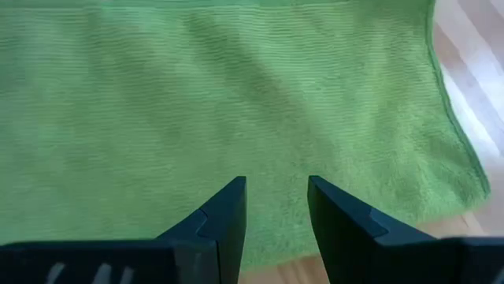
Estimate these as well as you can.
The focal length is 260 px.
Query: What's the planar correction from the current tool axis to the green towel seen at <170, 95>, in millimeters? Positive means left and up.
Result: (56, 31)
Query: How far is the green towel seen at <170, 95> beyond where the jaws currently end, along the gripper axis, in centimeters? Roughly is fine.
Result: 4
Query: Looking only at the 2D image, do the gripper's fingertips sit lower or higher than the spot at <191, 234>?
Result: higher
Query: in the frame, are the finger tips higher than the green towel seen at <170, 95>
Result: no
